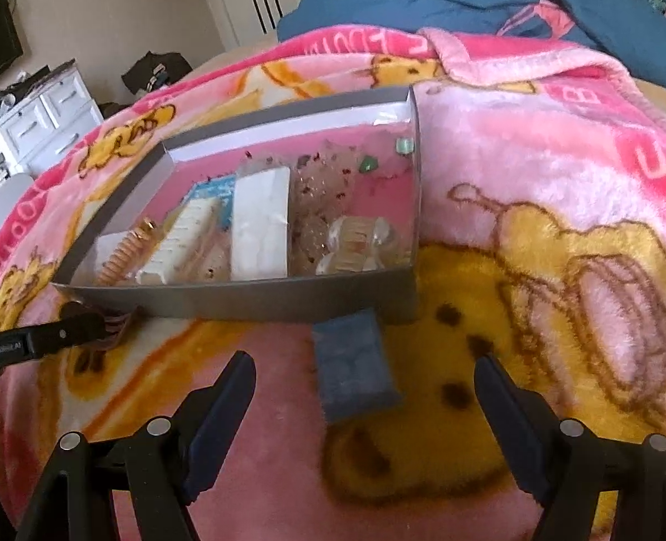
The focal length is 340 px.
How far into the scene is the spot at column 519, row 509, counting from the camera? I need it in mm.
88 mm
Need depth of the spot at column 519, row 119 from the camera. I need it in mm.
231 mm
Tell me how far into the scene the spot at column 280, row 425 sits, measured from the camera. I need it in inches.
5.6 in
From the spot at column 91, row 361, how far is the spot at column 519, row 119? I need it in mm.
384 mm
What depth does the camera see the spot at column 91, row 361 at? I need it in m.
0.198 m
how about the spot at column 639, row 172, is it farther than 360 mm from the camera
no
